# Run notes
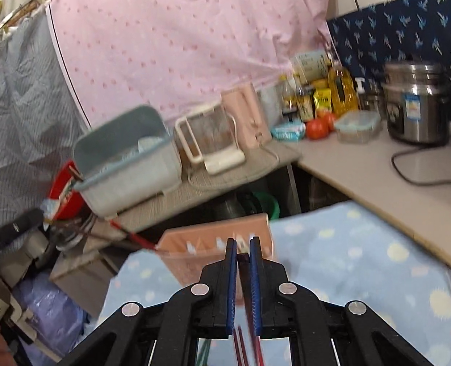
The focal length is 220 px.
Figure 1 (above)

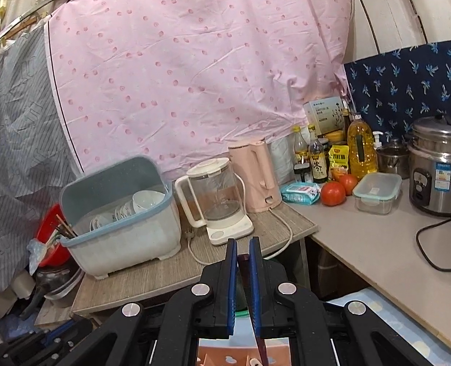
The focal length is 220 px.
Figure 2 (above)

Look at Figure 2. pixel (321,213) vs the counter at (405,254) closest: the counter at (405,254)
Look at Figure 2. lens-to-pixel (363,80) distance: 83cm
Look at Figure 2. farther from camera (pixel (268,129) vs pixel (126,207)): pixel (268,129)
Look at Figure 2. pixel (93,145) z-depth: 75cm
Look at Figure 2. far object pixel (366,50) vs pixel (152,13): pixel (366,50)
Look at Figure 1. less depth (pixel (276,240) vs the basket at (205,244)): the basket at (205,244)
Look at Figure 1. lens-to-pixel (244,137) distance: 85cm
